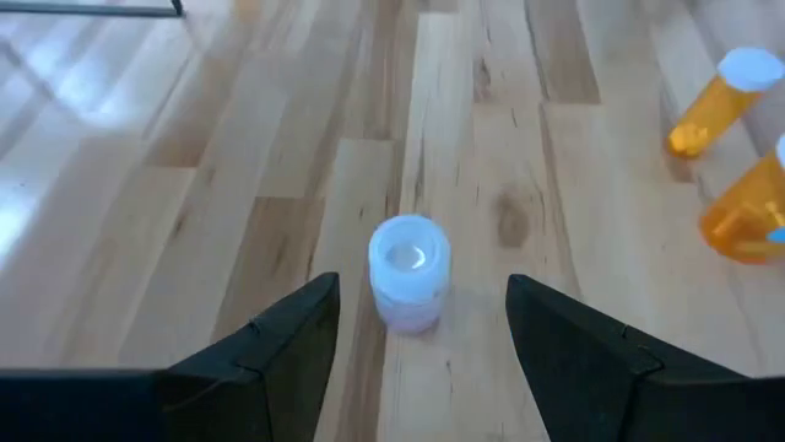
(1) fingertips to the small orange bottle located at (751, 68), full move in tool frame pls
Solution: right: 16.9 cm; up: 6.2 cm; forward: 11.8 cm
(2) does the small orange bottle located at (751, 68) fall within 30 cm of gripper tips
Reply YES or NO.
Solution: YES
